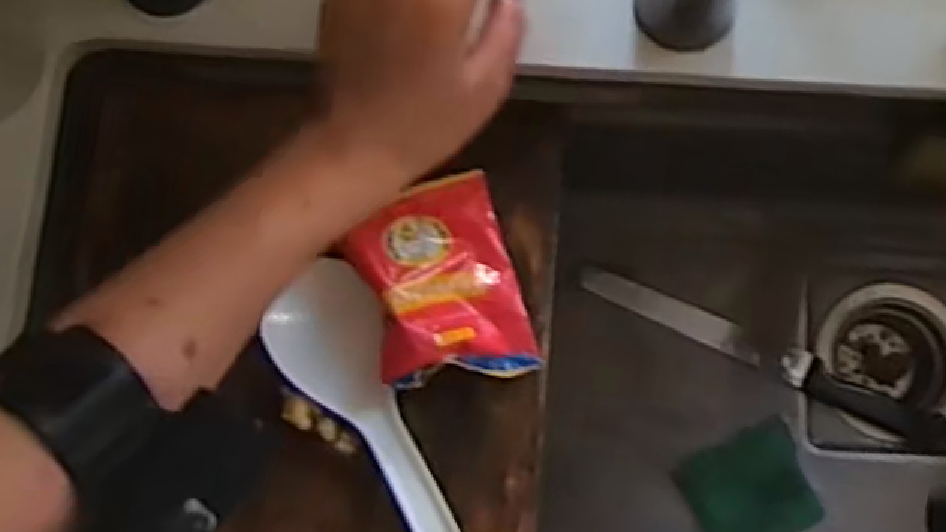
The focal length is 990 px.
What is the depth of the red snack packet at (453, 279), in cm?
50.1
